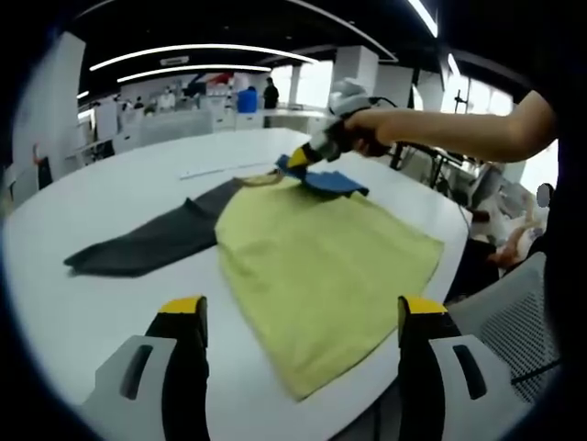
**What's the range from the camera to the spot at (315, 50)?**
The camera is 396.9 cm from the spot at (315, 50).

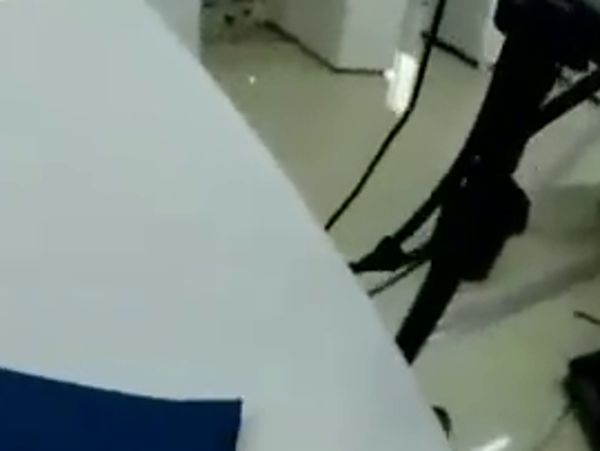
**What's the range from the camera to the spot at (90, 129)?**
The camera is 26.5 cm from the spot at (90, 129).

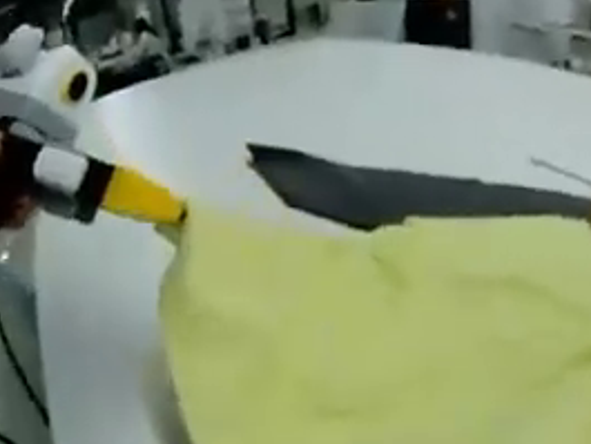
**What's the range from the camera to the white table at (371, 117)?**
The camera is 74.9 cm from the white table at (371, 117).

